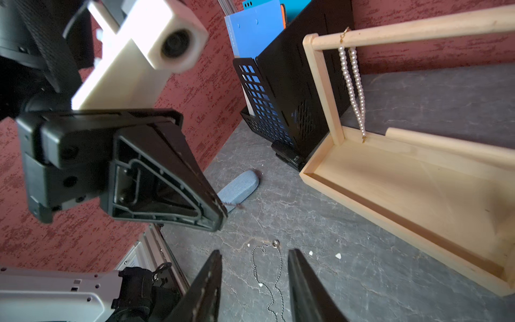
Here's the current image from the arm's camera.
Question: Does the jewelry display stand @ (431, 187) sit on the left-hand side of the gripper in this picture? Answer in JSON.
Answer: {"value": false}

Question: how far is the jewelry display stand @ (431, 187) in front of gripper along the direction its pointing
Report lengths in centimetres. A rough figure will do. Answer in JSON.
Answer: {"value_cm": 19}

